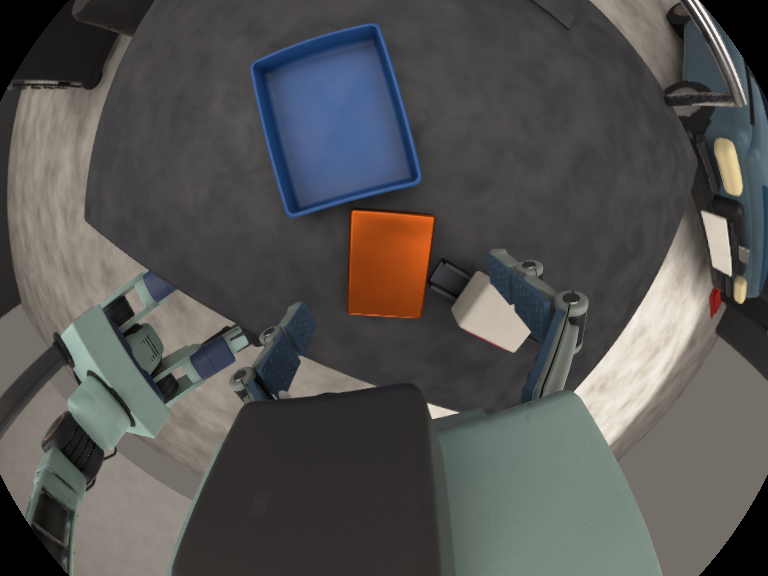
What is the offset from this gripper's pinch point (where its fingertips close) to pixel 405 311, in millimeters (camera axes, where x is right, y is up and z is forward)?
(14, -20, 93)

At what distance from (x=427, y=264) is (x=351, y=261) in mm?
73

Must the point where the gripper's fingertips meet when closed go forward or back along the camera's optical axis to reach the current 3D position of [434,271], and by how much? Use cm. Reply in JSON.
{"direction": "forward", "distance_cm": 8.3}

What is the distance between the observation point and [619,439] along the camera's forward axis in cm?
213.6

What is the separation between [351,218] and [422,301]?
4.28 inches

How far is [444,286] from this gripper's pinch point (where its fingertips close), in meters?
0.104

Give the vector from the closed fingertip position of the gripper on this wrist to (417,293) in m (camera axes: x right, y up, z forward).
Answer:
(0.025, -0.001, 0.085)

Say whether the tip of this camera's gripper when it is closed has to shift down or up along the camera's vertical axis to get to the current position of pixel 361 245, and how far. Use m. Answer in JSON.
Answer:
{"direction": "up", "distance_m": 0.044}

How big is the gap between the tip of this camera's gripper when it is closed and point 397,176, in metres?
0.115

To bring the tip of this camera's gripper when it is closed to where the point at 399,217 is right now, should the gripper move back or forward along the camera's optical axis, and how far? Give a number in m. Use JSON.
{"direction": "forward", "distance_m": 0.054}

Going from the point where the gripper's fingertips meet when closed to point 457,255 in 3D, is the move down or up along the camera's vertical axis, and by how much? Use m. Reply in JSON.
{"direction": "up", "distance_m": 0.038}

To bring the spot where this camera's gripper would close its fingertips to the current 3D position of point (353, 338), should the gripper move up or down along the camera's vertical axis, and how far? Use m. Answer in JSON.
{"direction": "down", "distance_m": 0.054}

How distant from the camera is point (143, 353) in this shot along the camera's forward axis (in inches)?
16.88

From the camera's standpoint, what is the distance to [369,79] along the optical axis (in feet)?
0.589

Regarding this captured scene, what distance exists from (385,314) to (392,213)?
0.103 metres

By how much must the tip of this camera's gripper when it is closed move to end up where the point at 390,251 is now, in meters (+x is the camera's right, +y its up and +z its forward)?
(-0.002, 0.039, 0.067)

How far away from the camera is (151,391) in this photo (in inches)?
13.22

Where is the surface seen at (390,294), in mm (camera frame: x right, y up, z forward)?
(6, -6, 257)

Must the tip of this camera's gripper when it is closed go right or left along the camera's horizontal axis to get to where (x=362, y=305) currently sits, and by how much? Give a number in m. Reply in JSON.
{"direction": "left", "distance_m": 0.030}

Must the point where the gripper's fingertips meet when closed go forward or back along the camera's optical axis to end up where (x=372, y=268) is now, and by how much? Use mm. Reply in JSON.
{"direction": "forward", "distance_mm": 73}
